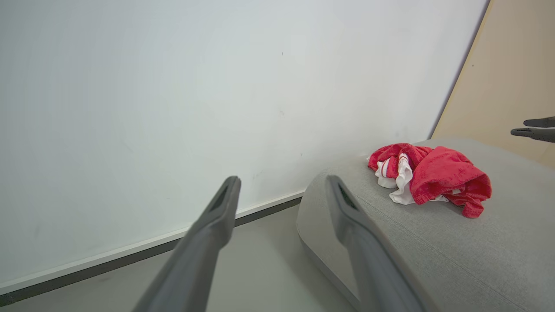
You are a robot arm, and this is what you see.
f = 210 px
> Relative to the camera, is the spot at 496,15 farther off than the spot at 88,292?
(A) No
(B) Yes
B
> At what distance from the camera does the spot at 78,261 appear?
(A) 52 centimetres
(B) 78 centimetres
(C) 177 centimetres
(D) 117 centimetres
A
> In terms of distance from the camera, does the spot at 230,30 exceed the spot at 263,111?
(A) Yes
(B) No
B
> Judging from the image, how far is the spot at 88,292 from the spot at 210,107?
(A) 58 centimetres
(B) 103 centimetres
A
